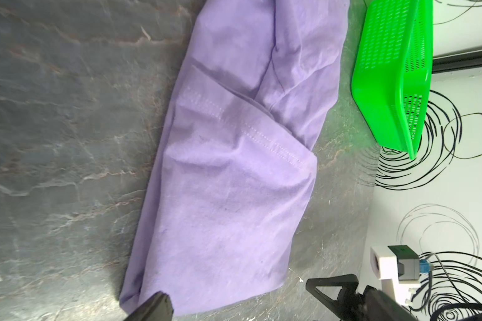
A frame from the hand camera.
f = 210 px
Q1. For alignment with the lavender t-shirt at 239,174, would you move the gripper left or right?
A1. left

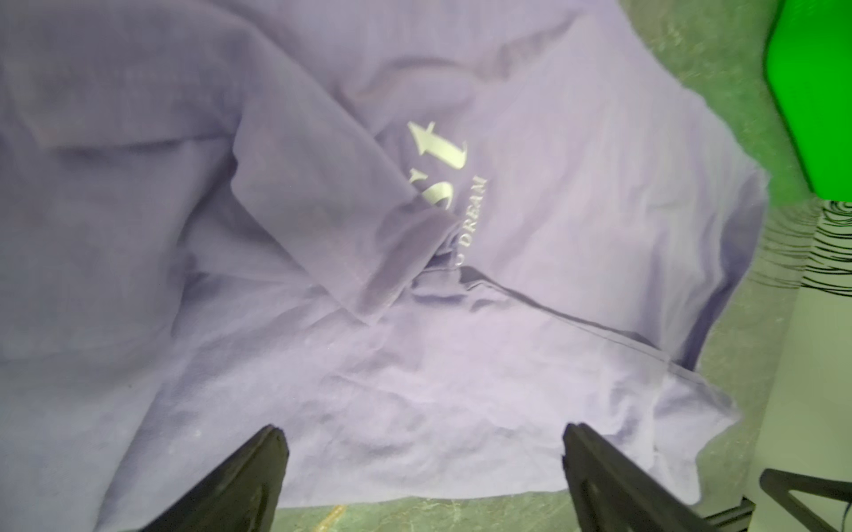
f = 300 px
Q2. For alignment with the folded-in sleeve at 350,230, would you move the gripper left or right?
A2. left

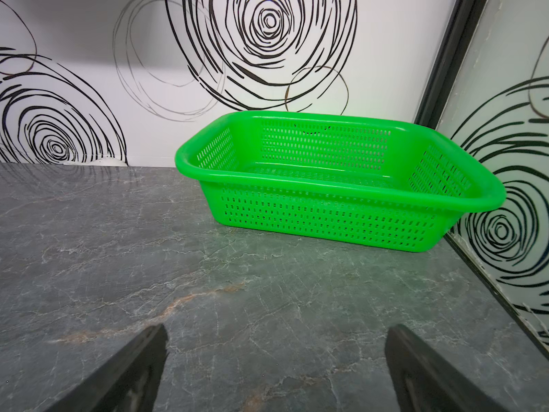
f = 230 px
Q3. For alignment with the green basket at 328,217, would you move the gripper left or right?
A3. right

